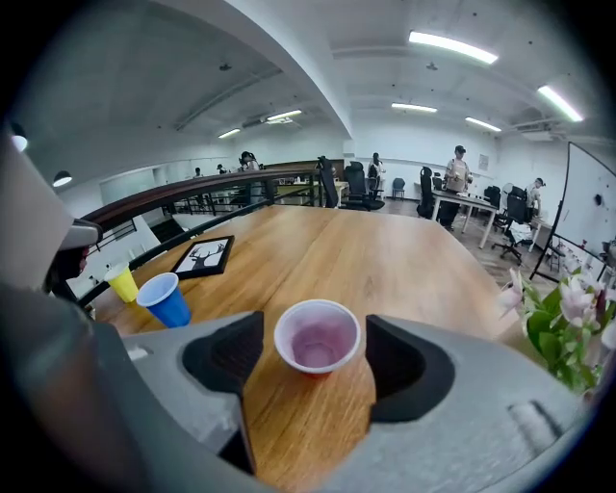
- Is point (267,151) further back in the scene than point (363,173)?
a: Yes
b: No
- a
- Next: point (376,192) or point (239,121), which is closer to the camera?
a: point (239,121)
b: point (376,192)
- b
- Tell me if point (346,128) is nearer to the camera than 6.3 m.
a: No
b: Yes
- b
- How far off is point (273,122) from point (239,121)?
a: 3.04 m
b: 1.52 m
c: 0.76 m
- b
- please estimate depth for point (273,122)
a: 13.20 m
b: 4.05 m
c: 7.31 m
- b
